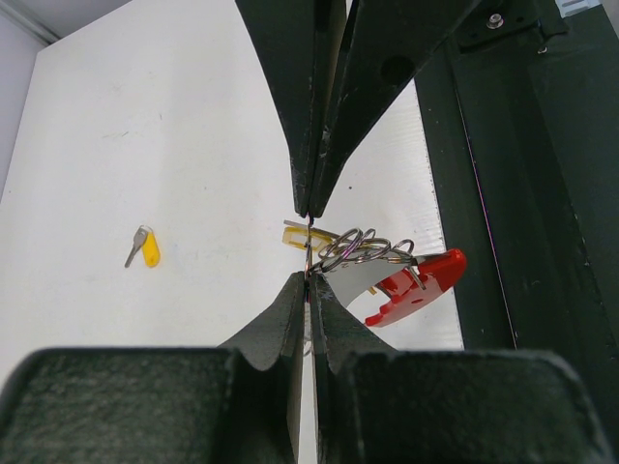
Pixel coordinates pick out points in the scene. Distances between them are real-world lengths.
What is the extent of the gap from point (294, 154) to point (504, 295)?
0.242 meters

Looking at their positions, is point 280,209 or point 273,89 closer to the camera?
point 273,89

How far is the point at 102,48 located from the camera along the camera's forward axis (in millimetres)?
656

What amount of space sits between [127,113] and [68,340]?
0.333m

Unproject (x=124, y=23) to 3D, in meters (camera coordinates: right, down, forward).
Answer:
(-0.325, -0.371, 0.649)

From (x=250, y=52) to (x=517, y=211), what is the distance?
0.385m

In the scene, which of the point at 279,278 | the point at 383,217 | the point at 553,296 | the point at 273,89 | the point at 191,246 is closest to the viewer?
the point at 273,89

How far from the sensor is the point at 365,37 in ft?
0.277

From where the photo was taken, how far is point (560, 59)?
0.329 m

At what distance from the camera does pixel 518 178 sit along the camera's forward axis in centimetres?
31.5

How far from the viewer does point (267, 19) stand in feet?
0.283

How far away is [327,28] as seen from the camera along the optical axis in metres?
0.086

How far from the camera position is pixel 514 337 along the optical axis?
0.285 meters

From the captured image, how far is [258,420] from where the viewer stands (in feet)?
0.180

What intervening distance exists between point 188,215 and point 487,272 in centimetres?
33.3

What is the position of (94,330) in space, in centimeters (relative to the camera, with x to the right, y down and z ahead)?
(-26.8, 11.3, 46.4)

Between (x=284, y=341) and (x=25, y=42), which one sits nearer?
(x=284, y=341)
